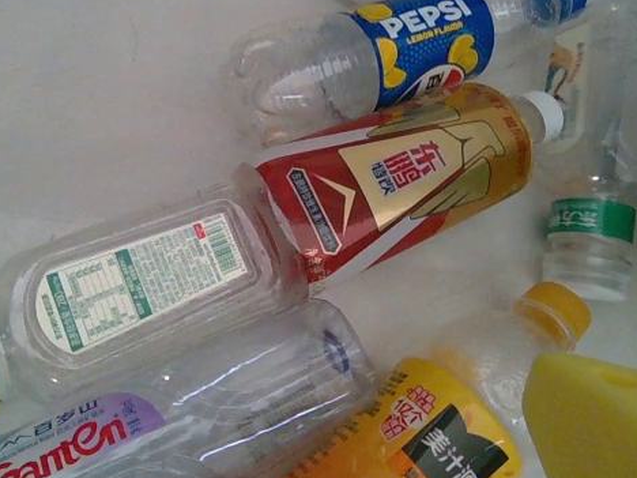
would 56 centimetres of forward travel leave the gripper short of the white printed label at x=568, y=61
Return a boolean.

False

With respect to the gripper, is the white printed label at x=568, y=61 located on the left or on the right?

Right.

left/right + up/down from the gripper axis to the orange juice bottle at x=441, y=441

Right by 7.1 centimetres, down by 10.5 centimetres.

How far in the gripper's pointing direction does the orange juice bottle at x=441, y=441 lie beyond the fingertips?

7.1 centimetres.

